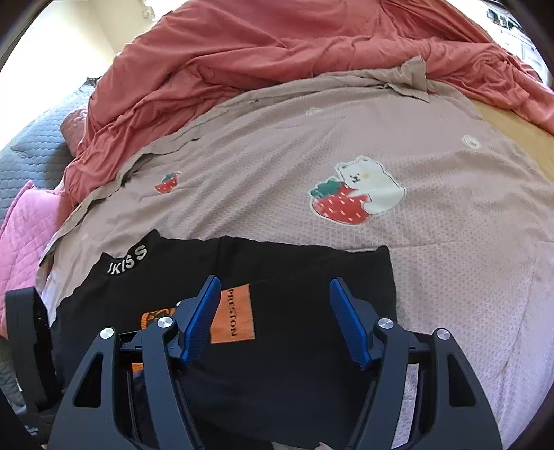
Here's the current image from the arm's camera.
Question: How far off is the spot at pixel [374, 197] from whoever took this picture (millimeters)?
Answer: ~188 millimeters.

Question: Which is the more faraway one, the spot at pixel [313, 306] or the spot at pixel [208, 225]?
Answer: The spot at pixel [208, 225].

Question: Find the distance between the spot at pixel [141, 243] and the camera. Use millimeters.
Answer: ~257 millimeters.

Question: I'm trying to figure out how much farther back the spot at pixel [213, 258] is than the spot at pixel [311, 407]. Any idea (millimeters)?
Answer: ~107 millimeters.

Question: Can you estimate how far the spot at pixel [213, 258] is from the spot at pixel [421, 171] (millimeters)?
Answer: ~239 millimeters.

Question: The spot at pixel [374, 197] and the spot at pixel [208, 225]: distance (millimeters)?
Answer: ~189 millimeters.

